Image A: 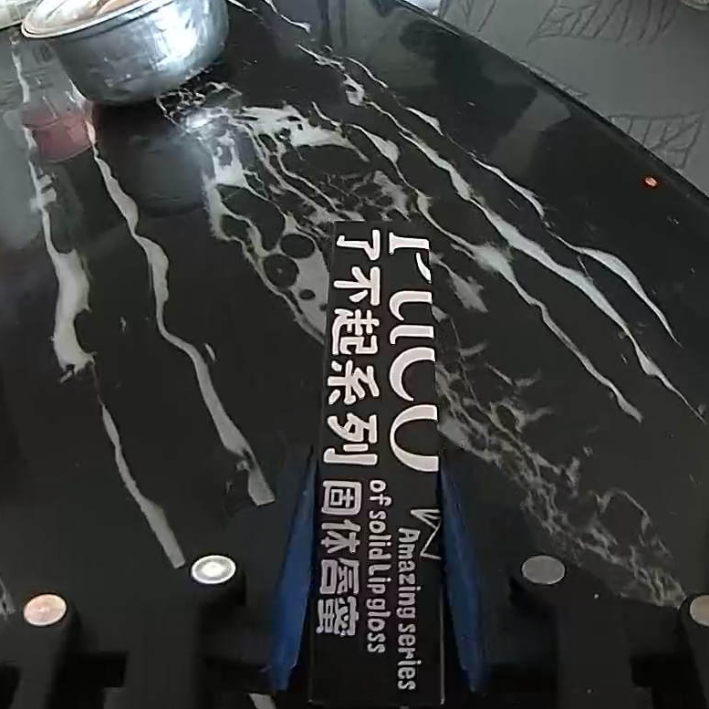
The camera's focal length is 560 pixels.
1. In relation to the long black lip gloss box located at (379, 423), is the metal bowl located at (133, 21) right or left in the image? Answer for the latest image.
Left.
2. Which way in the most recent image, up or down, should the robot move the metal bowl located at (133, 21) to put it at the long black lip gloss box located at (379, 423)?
Down.
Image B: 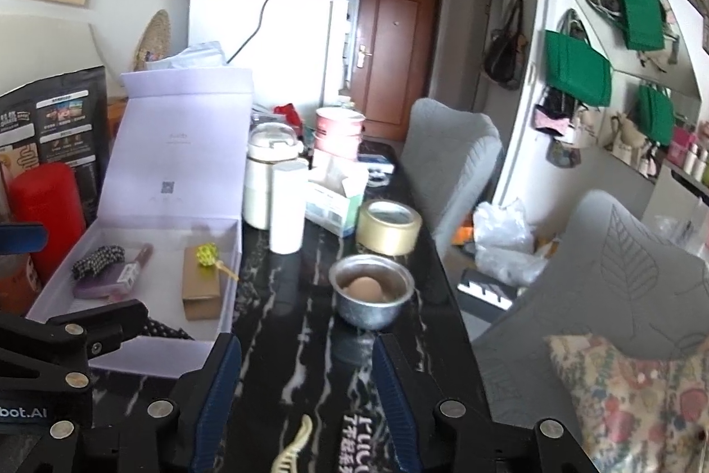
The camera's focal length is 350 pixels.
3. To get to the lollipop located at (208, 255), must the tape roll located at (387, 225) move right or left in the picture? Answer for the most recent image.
Left.
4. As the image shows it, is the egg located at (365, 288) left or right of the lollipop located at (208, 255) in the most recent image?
Right.
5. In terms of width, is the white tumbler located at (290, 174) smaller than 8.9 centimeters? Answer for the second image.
Yes.
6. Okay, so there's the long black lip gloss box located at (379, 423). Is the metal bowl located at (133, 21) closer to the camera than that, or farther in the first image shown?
Farther.
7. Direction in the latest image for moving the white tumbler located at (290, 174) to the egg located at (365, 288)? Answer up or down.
Down.
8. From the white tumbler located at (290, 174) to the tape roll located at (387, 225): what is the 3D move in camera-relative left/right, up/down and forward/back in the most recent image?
Right by 14.3 centimeters, down by 6.1 centimeters, forward by 6.5 centimeters.
